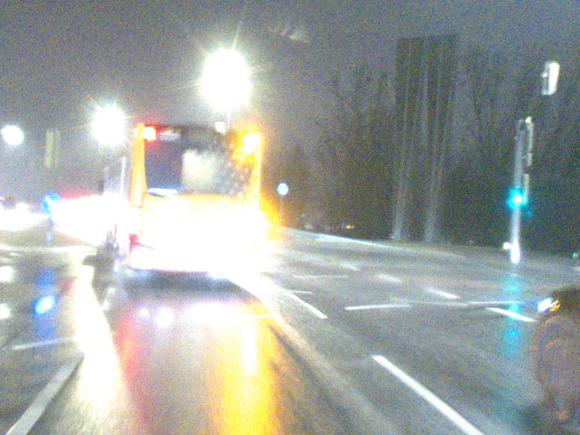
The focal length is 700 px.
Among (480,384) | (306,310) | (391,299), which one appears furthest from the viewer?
(391,299)

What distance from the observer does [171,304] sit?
41.9 feet

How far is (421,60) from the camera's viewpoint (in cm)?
4295

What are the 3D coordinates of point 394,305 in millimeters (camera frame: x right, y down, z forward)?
(1828, 1469, 12344)

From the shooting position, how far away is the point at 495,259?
29014 mm

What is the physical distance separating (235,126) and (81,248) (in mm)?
10597

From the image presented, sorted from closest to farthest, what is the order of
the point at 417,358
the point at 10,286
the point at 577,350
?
the point at 577,350
the point at 417,358
the point at 10,286

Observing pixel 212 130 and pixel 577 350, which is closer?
pixel 577 350

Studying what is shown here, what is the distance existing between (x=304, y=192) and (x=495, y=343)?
109 feet

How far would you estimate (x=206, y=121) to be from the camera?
41.9ft

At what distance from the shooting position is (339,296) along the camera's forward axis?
44.3 ft

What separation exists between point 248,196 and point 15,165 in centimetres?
1096

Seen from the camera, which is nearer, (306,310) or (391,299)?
(306,310)

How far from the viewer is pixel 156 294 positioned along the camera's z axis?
41.0 ft

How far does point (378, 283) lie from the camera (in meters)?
16.5

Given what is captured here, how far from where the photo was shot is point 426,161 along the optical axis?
4228 cm

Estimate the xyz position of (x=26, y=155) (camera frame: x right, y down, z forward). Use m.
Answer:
(-8.05, -1.80, 21.03)

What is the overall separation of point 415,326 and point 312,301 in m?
3.01

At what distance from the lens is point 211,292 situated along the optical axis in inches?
507

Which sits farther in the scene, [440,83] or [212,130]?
[440,83]

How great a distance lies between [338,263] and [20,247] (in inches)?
378

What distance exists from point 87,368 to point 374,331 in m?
4.07

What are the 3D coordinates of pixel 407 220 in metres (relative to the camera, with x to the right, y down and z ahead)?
(7.13, 0.18, 42.87)
